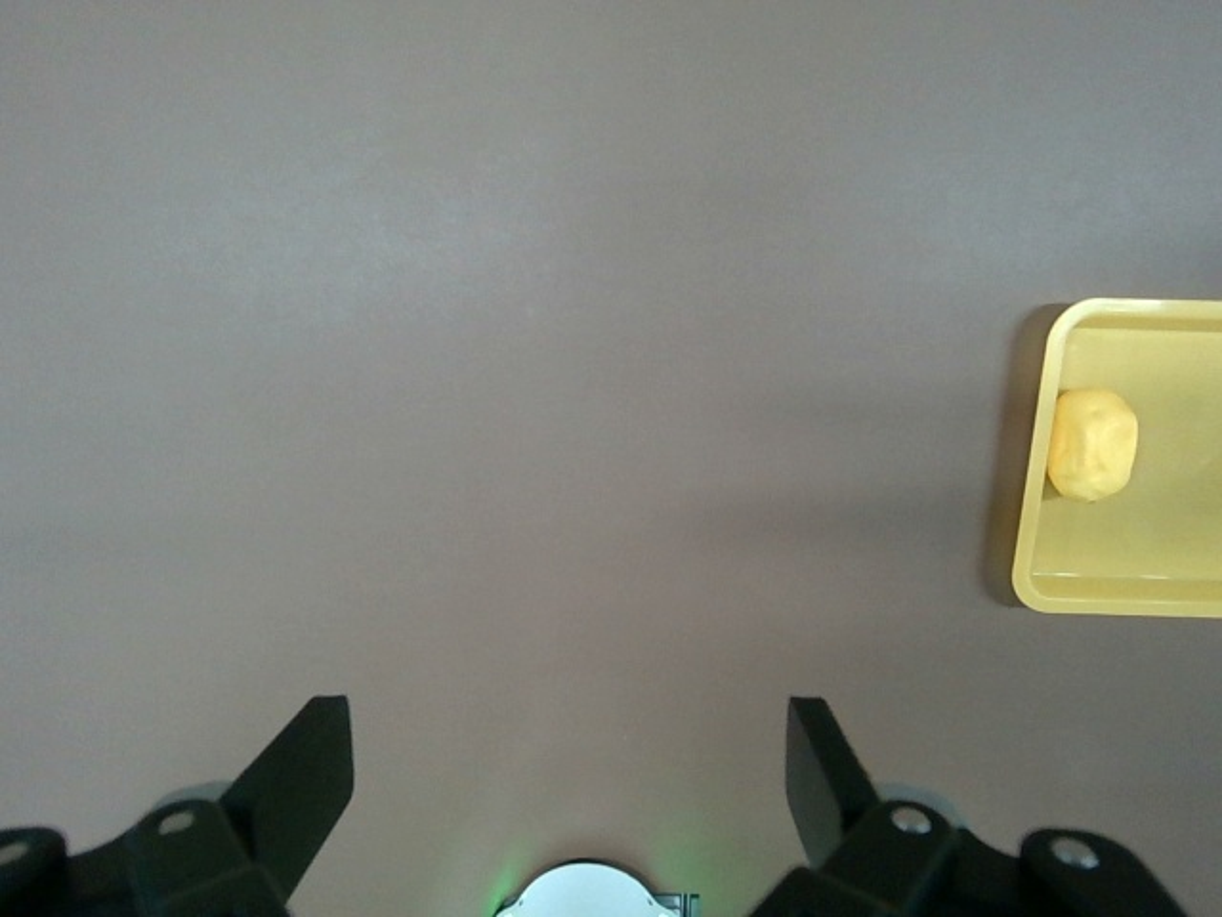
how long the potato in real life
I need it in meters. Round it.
Around 0.09 m long.
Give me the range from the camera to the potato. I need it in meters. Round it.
Looks like 0.57 m.
